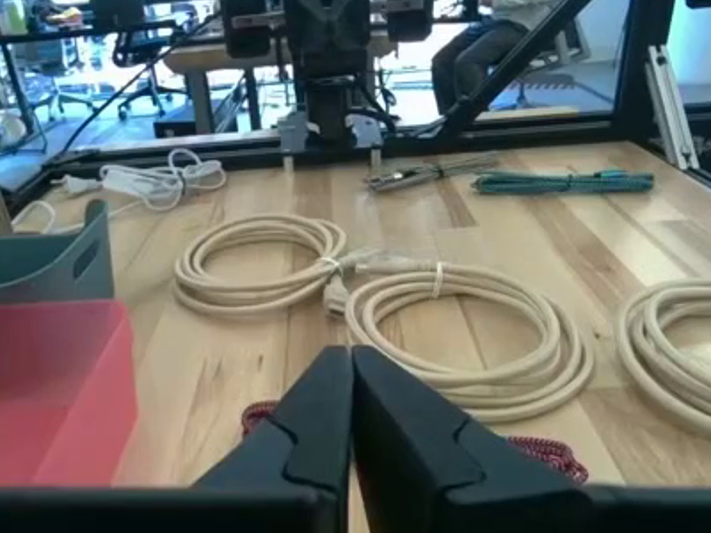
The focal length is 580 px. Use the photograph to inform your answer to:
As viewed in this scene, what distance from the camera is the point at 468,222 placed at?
0.537 m

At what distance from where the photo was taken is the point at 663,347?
339mm

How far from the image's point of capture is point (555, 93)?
3480 mm

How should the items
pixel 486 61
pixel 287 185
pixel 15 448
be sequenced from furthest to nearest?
pixel 486 61 > pixel 287 185 > pixel 15 448

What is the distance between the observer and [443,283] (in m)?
0.431

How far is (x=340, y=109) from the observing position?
2.267ft

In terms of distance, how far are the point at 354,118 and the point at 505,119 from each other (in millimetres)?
191

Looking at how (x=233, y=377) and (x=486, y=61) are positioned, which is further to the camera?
(x=486, y=61)

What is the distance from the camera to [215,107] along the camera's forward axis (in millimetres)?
2128

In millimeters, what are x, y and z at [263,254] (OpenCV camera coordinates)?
(-81, -10, 498)

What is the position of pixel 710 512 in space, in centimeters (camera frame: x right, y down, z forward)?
(2.1, 1.5, 3.7)

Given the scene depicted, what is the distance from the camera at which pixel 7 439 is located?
30.6cm

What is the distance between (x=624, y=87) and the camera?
0.693 metres

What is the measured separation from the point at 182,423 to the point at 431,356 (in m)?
0.155

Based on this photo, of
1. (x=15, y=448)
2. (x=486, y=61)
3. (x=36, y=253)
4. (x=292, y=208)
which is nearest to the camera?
(x=15, y=448)

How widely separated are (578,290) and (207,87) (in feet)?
5.645

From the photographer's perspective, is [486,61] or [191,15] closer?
[486,61]

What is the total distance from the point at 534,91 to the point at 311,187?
3.170 meters

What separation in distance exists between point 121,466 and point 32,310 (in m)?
0.103

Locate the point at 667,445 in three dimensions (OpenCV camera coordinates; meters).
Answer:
(0.152, 0.088, 0.296)

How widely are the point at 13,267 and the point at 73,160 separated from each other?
1.111 ft

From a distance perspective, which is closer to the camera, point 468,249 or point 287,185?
point 468,249

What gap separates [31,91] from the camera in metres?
3.885
